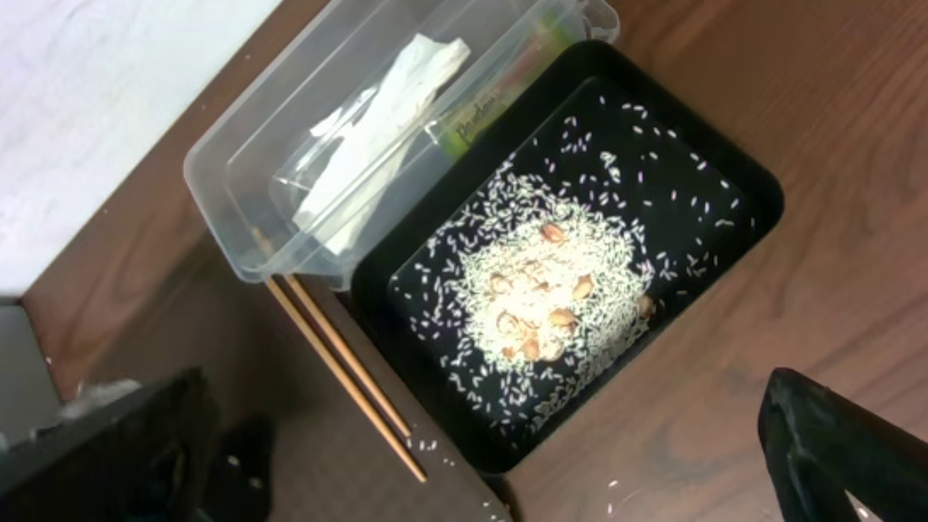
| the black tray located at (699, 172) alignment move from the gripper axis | right by 15.1cm; down by 6.3cm |
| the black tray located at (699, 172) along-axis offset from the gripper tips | 29.3cm |
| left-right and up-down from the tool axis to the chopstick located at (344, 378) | left by 11.4cm; down by 23.8cm |
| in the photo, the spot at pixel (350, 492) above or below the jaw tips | below |
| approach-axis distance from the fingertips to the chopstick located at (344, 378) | 28.1cm |
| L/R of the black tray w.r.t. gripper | right |
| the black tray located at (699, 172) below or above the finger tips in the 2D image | above |
